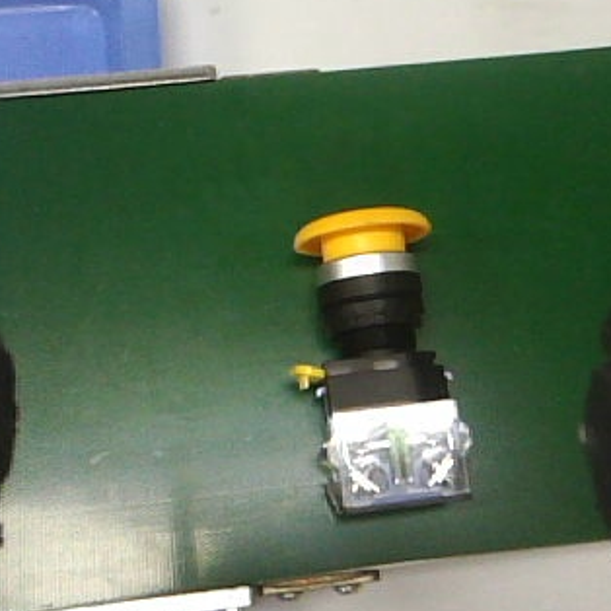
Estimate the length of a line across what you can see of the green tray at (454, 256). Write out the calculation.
Actual size ≈ 14.4 cm
Edges: (437, 64), (480, 548)
Size in the image = sqrt((480 - 437)^2 + (548 - 64)^2) = 486 px
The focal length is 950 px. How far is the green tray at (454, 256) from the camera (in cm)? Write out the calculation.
Depth = focal length * actual size / size in the image = 950 * 14.4 / 486 = 28.1 cm
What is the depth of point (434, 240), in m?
0.28
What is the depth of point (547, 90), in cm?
30.3
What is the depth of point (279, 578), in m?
0.25
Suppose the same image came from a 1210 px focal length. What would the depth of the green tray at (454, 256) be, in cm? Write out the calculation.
Depth = focal length * actual size / size in the image = 1210 * 14.4 / 486 = 35.9 cm
